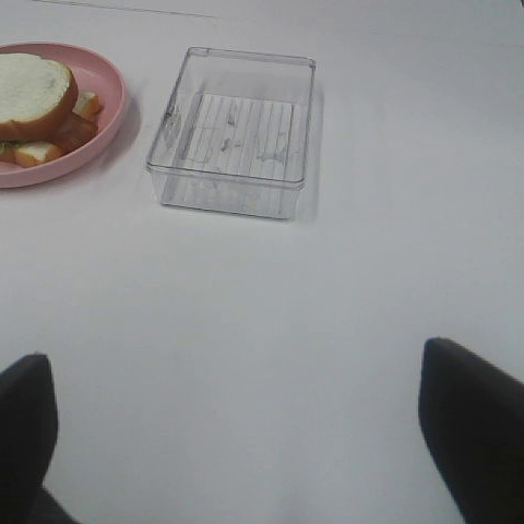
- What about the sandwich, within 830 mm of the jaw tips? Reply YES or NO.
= YES.
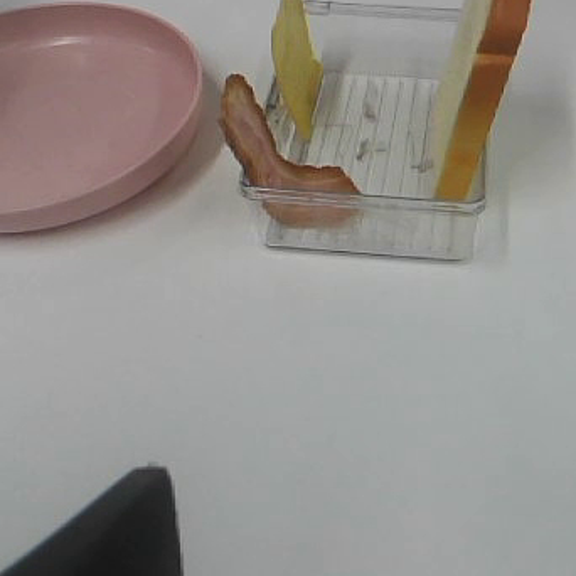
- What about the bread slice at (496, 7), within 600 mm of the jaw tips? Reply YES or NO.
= YES.
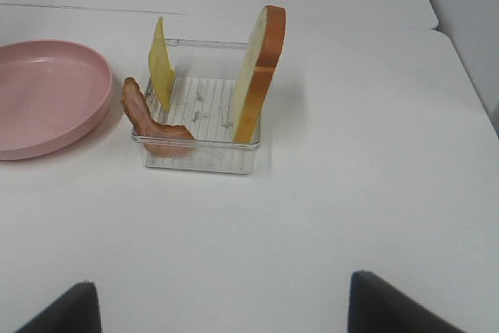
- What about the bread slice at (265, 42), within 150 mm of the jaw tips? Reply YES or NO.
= NO.
